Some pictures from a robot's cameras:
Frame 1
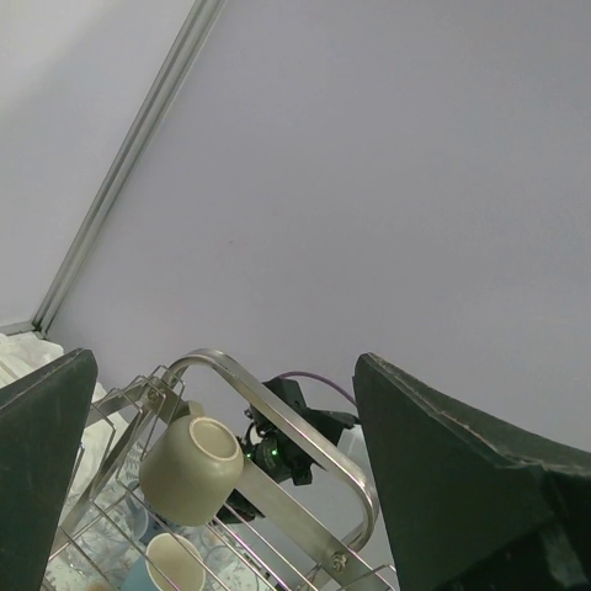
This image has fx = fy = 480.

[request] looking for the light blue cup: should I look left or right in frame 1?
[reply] Left.
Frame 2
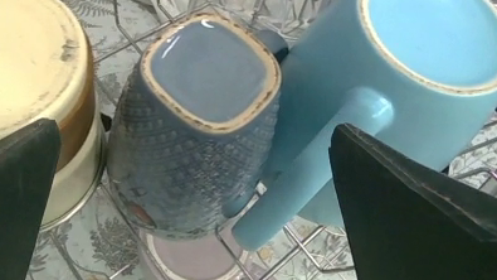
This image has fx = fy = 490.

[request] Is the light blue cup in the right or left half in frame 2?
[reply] Right.
